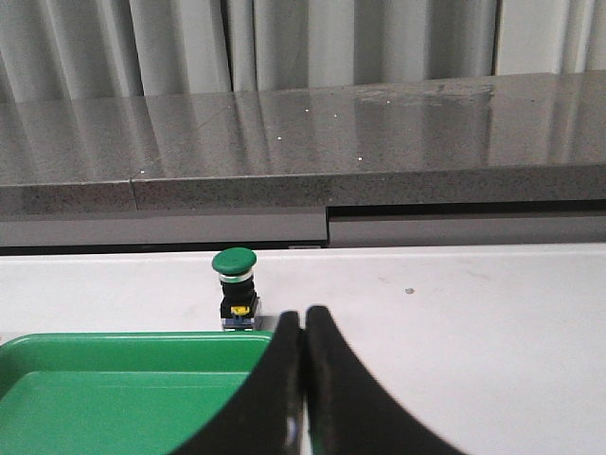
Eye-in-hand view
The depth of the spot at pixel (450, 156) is 54.1 cm.
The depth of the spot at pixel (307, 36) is 93.7 cm.
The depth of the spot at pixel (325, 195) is 52.7 cm.
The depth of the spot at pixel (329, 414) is 7.0 cm.
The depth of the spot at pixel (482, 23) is 98.2 cm.
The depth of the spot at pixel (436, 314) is 43.6 cm.
